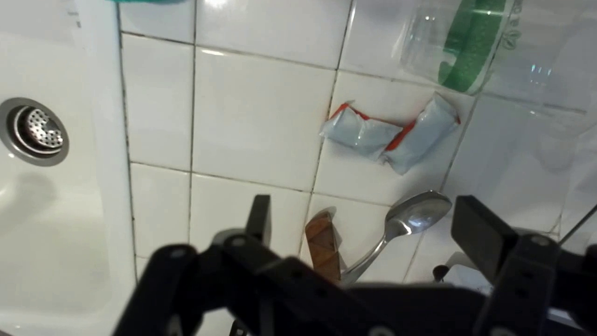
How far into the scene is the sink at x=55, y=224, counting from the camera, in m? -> 0.589 m.
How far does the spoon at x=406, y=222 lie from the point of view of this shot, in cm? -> 29.8 cm.
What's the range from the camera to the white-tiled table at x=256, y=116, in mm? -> 285 mm.
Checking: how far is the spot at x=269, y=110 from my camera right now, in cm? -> 28.2 cm.
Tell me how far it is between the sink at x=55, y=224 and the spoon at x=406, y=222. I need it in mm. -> 591 mm.
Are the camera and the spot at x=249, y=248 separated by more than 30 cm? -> No.
